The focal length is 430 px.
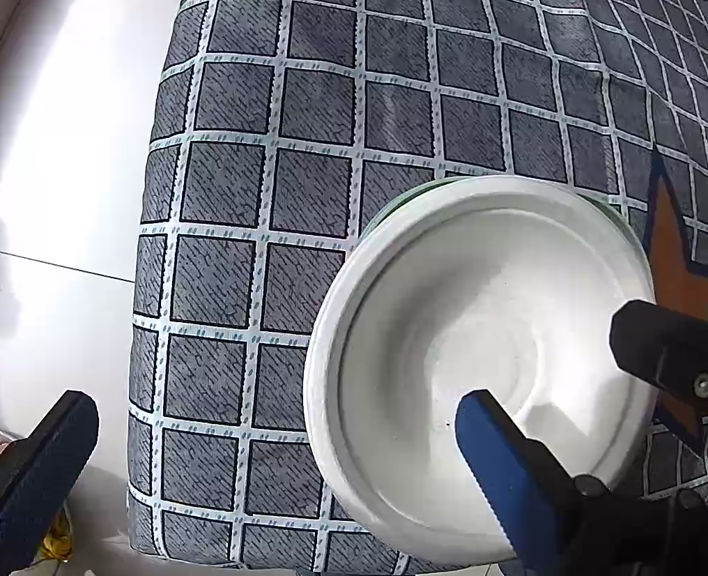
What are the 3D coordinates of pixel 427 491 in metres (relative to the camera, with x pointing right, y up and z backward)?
(0.034, -0.086, -0.168)

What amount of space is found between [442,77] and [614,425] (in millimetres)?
205

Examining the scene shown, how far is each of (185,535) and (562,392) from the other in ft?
0.682

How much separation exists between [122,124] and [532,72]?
81.1 cm

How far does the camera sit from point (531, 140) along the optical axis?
0.760 feet

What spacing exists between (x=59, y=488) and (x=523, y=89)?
0.291 m

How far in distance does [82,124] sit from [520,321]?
926 millimetres

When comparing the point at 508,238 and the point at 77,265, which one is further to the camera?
the point at 77,265

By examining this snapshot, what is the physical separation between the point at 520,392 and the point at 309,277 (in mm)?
121

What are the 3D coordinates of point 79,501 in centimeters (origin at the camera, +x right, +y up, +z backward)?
(-56.3, -47.8, -70.1)

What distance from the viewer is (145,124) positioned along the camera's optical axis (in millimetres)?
753

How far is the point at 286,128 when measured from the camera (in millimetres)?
209

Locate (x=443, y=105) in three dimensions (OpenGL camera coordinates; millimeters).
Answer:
(54, 101, -224)

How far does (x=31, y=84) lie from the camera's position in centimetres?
72.2

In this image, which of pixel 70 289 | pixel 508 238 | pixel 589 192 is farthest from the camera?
pixel 70 289

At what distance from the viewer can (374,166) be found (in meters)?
0.217

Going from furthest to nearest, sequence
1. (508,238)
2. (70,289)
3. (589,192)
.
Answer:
(70,289), (589,192), (508,238)

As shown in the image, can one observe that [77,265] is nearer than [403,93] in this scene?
No

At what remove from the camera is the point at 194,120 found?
0.654 feet

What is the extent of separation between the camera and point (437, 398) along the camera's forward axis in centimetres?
19.7

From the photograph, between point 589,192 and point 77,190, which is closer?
point 589,192

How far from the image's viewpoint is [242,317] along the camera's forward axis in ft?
0.662

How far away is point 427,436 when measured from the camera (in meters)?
0.187
